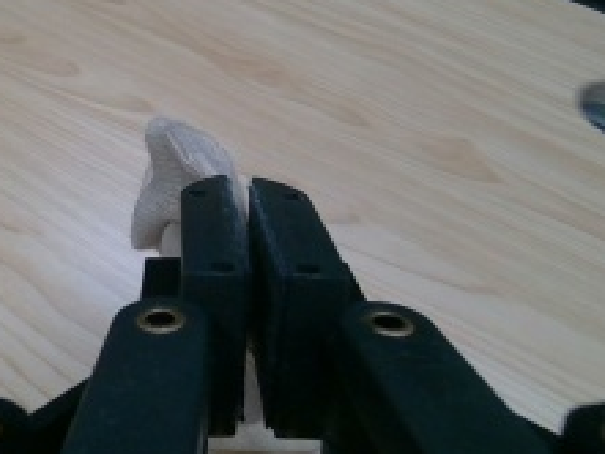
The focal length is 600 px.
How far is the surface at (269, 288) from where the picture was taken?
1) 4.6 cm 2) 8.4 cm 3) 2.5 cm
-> 2
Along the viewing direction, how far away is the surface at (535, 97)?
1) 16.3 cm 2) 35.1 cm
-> 2
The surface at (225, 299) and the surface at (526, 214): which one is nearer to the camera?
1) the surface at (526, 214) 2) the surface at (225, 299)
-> 2
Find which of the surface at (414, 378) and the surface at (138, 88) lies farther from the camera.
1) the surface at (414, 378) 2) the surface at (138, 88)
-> 2
